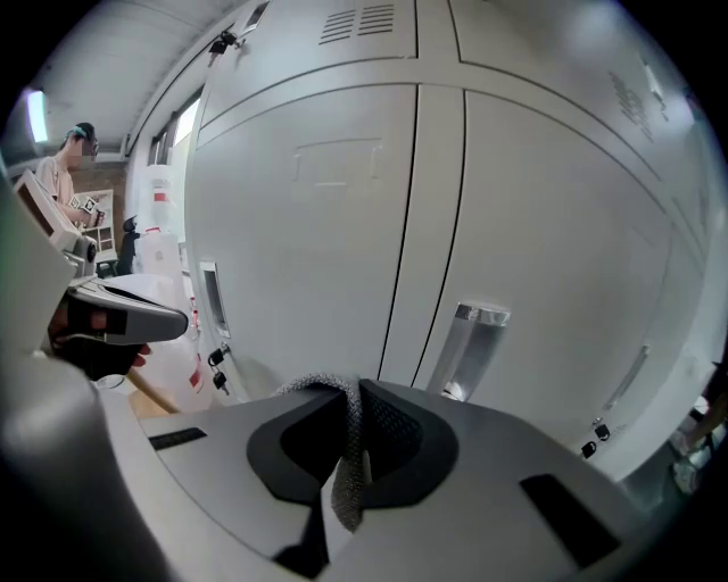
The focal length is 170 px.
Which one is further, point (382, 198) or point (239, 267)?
point (239, 267)

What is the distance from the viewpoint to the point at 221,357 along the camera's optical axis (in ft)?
0.646

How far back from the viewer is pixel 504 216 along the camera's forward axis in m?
0.082

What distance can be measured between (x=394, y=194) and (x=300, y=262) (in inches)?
3.31

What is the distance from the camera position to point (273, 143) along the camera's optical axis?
0.103 m

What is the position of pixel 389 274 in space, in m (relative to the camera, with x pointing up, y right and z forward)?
(0.013, 0.018, 0.114)

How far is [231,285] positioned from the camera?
0.538ft

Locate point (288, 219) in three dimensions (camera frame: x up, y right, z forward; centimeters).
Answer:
(5.7, -5.8, 12.1)

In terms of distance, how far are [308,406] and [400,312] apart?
0.272 feet

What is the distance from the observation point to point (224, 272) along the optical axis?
16.1 centimetres

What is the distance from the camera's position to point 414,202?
0.096 metres

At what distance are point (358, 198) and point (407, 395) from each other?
0.121 m

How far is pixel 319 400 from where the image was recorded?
0.076 meters

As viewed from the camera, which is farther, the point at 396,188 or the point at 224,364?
the point at 224,364

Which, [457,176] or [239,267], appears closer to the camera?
[457,176]

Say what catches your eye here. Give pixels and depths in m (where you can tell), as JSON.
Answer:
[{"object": "locker doors", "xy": [319, 216], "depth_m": 0.114}, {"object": "metal handle", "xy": [472, 340], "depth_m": 0.112}, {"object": "grey cloth", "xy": [348, 471]}]

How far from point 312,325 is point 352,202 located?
0.105m

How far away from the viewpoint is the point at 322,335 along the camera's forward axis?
0.147 metres
